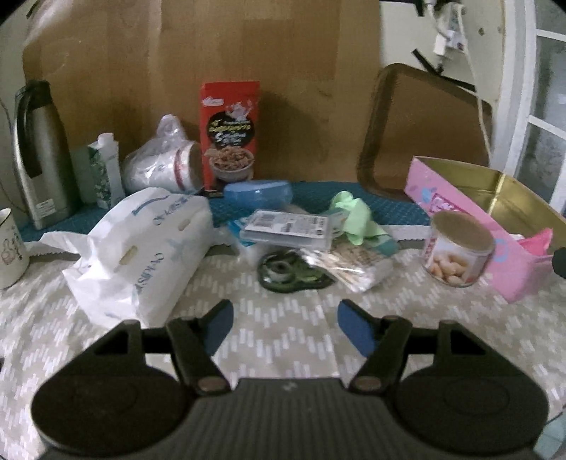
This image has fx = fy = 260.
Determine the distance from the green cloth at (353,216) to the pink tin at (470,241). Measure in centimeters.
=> Straight line: 14.0 centimeters.
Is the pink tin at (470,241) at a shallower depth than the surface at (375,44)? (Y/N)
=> Y.
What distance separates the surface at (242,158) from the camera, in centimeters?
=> That's 38.3 centimeters.
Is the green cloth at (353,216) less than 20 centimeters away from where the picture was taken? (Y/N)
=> N.
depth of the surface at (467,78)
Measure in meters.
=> 0.432 meters.
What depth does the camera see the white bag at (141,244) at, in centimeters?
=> Roughly 19.4 centimeters.
